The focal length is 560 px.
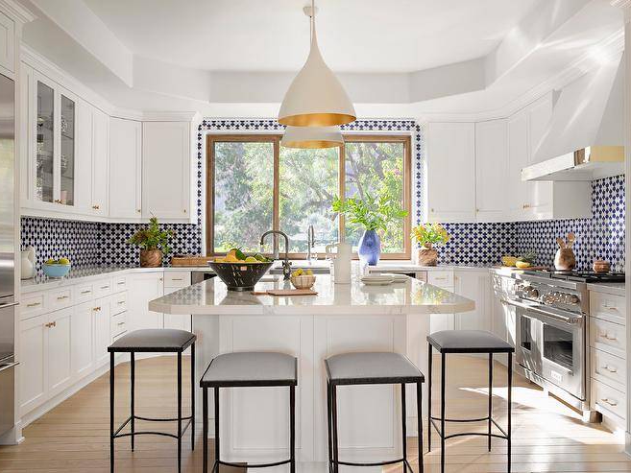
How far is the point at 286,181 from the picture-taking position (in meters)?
6.38

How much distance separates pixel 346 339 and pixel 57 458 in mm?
1735

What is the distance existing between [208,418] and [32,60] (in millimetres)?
2785

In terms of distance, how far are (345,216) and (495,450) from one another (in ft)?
11.9

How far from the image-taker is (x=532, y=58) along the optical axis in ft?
13.7

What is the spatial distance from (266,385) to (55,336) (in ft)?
7.64

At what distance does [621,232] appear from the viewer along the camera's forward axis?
408 cm

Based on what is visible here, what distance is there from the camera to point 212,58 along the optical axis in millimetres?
5174

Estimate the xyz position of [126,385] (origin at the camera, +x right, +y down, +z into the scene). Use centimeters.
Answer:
(-153, 121, 456)

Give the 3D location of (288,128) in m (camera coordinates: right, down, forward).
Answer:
(-0.18, -0.72, 3.69)

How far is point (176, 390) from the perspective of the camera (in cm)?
433

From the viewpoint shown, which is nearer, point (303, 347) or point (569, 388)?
point (303, 347)

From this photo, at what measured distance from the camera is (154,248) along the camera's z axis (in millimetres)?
5862

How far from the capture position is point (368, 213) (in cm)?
601

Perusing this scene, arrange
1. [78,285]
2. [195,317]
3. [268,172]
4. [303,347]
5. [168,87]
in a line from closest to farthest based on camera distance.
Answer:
[303,347]
[195,317]
[78,285]
[168,87]
[268,172]

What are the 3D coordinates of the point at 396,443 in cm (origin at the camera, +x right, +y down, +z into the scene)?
(39, 99, 266)

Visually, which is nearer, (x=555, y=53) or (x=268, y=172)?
(x=555, y=53)

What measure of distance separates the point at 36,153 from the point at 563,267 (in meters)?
4.03

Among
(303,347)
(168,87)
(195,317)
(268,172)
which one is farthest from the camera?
(268,172)

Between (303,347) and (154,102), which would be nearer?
(303,347)

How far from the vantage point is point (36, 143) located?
4.07m

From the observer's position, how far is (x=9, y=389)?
3.13 m

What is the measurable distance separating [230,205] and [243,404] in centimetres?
396
